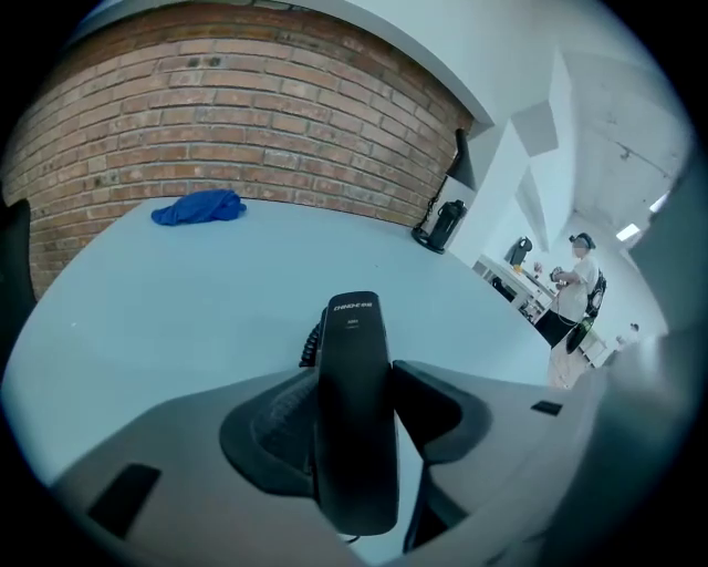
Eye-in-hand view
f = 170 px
How far away from the viewer does the point at column 333, row 158 sit? No need to be exact. Write numbers in words.

fifty centimetres

Depth estimate for the point at column 294, row 312, please. No need to be exact. Write numbers in words.

twenty centimetres

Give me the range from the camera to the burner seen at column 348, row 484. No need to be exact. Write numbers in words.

not in the image

Find the handset and give the pixel.

column 354, row 411

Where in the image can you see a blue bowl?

can't see any blue bowl

